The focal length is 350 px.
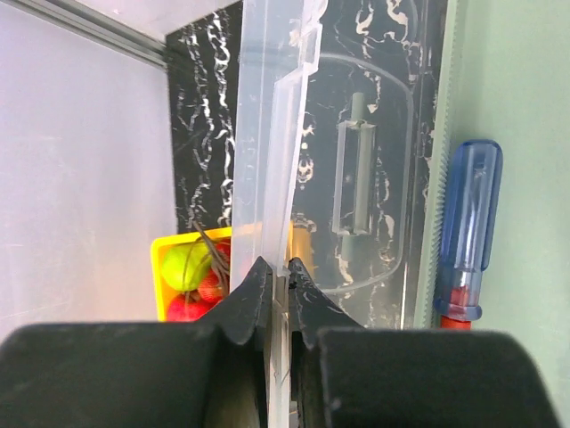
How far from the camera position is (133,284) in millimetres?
549

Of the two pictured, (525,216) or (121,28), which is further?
(121,28)

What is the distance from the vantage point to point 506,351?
0.032 meters

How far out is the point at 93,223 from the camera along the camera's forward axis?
0.498 meters

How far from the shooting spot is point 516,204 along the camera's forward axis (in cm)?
17.9

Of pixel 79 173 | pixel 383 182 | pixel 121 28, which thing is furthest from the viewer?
pixel 121 28

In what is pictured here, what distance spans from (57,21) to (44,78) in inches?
3.24

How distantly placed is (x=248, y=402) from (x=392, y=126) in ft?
1.217

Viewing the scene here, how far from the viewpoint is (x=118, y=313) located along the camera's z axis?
0.524 metres

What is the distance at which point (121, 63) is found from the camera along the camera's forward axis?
1.793 ft

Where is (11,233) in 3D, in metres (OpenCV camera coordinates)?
(-0.329, 0.019, 0.411)

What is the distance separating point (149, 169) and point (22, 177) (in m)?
0.188

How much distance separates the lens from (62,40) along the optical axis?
47.2cm

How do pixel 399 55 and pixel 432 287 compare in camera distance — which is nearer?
pixel 432 287

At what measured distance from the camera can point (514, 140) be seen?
0.585 feet

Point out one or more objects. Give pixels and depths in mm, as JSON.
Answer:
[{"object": "blue-handled screwdriver", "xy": [472, 224], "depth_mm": 187}]

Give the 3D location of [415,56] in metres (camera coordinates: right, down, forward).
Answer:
(0.143, -0.178, 0.382)

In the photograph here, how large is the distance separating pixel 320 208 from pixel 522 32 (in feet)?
0.938
